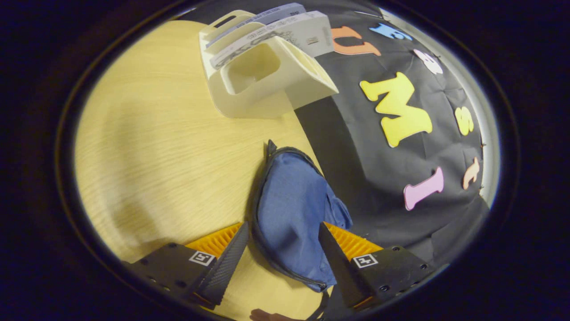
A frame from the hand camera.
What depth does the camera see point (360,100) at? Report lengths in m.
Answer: 0.506 metres
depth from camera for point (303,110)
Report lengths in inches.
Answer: 23.6 inches
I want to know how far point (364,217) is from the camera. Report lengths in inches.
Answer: 24.9 inches
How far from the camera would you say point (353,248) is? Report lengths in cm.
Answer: 8.0 centimetres
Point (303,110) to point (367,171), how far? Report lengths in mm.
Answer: 434 millimetres
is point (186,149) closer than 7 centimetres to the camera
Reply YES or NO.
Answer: NO
